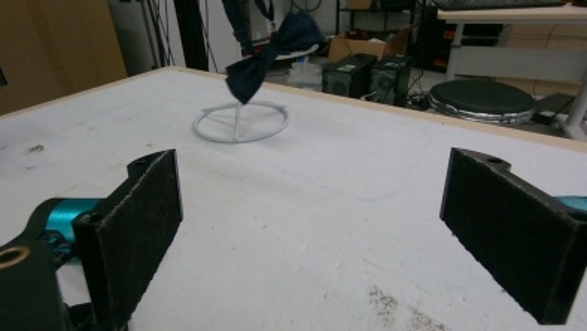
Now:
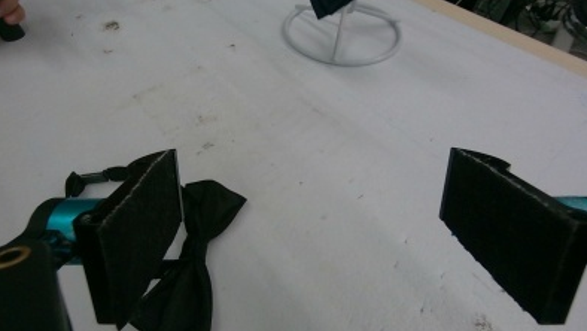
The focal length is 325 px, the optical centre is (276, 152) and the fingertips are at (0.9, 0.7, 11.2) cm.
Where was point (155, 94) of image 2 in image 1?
[77, 190]
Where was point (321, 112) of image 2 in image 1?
[227, 176]
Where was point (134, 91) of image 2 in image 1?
[56, 192]
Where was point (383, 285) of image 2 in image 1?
[290, 286]
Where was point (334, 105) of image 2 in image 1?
[239, 169]
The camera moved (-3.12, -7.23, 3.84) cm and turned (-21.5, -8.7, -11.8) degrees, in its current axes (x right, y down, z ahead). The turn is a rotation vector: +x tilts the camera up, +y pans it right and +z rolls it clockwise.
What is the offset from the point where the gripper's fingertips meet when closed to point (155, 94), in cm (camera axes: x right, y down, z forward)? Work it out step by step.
Match in image 1: (77, 190)
Lens distortion: small
Corrected for the turn = (77, 190) rotated by (21.5, 8.7, 11.8) degrees = (141, 32)
Parallax in y = 32 − 94 = -62 px
Pixels from centre = 32 − 152 = -120 px
Depth = (focal length × move down − pixels from centre × move ahead) / parallax = (325 × (-7.23) − (-120) × 3.84) / (-62) = (-2349.75 − (-460.8)) / (-62) = -1888.95 / (-62) = 30.5 cm
Right of the camera = (x − centre x) × depth / focal length = (155 − 276) × 30.5 / 325 = -11.4 cm
Down from the camera = (y − centre y) × depth / focal length = (94 − 152) × 30.5 / 325 = -5.4 cm
From the fingertips = (right, down, depth) − fingertips = (-11.4, -5.4, 30.5) − (0.9, 0.7, 11.2) = (-12.3, -6.1, 19.3) cm
Between the fingers? no
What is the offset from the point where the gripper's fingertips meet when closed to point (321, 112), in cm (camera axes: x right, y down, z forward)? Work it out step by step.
Match in image 1: (227, 176)
Lens distortion: small
Corrected for the turn = (227, 176) rotated by (21.5, 8.7, 11.8) degrees = (285, 46)
Parallax in y = 46 − 112 = -66 px
Pixels from centre = 46 − 152 = -106 px
Depth = (focal length × move down − pixels from centre × move ahead) / parallax = (325 × (-7.23) − (-106) × 3.84) / (-66) = (-2349.75 − (-407.04)) / (-66) = -1942.71 / (-66) = 29.4 cm
Right of the camera = (x − centre x) × depth / focal length = (321 − 276) × 29.4 / 325 = 4.1 cm
Down from the camera = (y − centre y) × depth / focal length = (112 − 152) × 29.4 / 325 = -3.6 cm
From the fingertips = (right, down, depth) − fingertips = (4.1, -3.6, 29.4) − (0.9, 0.7, 11.2) = (3.2, -4.3, 18.2) cm
Between the fingers? no
